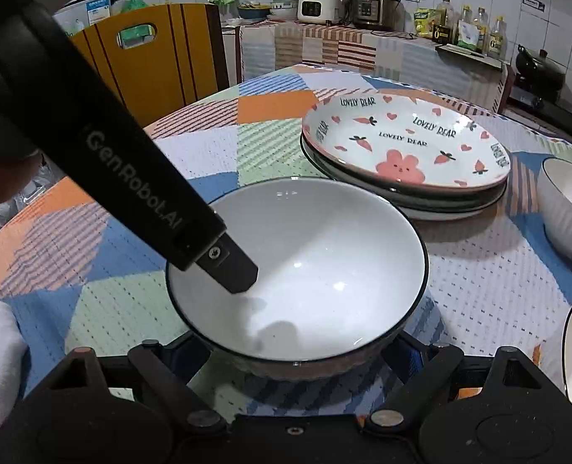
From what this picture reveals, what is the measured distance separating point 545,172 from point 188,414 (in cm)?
29.3

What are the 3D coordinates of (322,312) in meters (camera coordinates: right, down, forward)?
(0.019, 0.041, 0.155)

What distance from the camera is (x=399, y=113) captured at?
13.05 inches

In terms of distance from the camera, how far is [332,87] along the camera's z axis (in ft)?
1.65

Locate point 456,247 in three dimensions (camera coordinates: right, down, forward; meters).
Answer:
(0.131, 0.010, 0.216)

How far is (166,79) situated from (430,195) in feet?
1.99

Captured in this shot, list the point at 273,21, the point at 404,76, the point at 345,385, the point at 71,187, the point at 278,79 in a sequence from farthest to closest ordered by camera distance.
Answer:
the point at 273,21 > the point at 404,76 > the point at 278,79 > the point at 71,187 > the point at 345,385

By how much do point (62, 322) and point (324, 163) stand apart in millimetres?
229

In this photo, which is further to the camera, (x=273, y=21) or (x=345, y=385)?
(x=273, y=21)

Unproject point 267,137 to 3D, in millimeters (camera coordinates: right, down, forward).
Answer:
(-22, -113, 361)

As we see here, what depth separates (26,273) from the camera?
0.21m

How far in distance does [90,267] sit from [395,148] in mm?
292

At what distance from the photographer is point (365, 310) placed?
0.15m

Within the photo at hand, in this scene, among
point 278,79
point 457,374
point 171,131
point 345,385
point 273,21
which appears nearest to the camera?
point 457,374

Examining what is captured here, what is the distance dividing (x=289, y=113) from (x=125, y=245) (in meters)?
0.28

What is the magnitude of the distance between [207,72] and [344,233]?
631 millimetres

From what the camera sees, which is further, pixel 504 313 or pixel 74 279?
pixel 74 279

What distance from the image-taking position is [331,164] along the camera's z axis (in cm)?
23.1

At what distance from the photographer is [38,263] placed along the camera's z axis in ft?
0.72

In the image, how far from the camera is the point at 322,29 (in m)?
1.18

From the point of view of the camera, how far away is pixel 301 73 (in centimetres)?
57.8

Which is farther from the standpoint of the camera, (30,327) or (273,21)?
(273,21)

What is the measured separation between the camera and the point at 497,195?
0.686 feet
